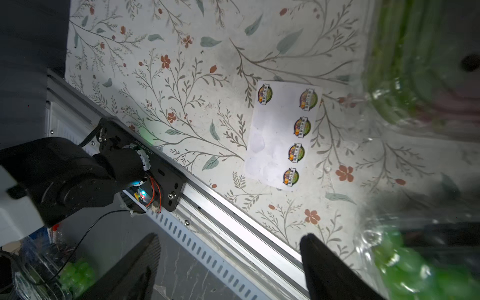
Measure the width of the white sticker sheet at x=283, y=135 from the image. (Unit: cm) 7.5 cm.
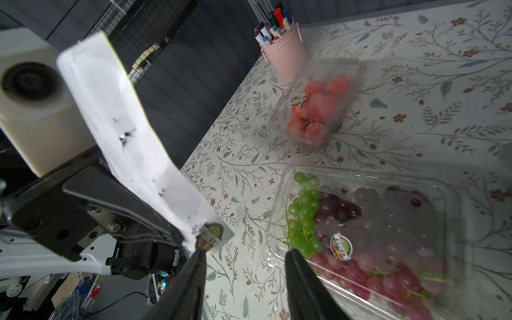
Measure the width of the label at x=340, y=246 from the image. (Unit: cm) 2.1 cm.
